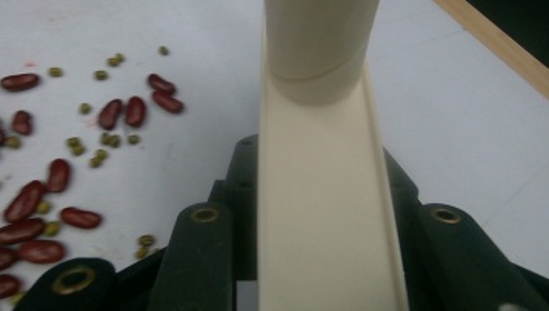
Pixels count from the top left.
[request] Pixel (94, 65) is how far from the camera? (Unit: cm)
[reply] 17
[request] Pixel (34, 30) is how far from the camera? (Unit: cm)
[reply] 17
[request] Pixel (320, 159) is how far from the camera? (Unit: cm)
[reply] 9
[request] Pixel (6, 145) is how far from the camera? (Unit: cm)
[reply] 13
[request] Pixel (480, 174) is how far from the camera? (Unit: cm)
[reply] 19
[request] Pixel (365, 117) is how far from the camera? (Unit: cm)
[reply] 9
